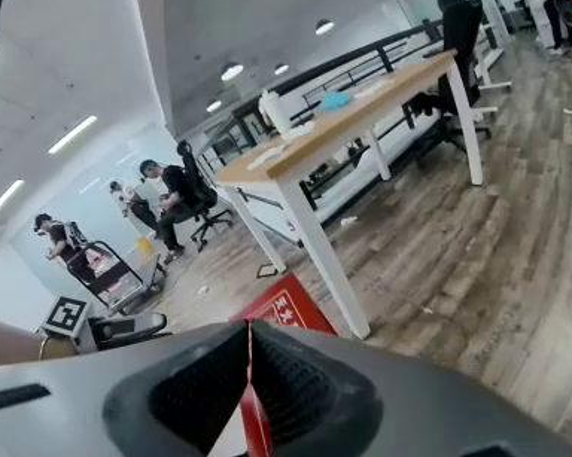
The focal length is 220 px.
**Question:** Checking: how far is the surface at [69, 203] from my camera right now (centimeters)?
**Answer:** 384.3

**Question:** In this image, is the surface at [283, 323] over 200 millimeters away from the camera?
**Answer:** yes

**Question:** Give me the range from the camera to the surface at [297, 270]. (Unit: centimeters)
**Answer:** 141.6

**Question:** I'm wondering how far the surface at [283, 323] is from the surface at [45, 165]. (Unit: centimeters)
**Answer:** 633.3

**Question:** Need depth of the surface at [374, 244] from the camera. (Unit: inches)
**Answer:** 49.5

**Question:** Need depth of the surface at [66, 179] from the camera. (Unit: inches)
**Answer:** 144.8

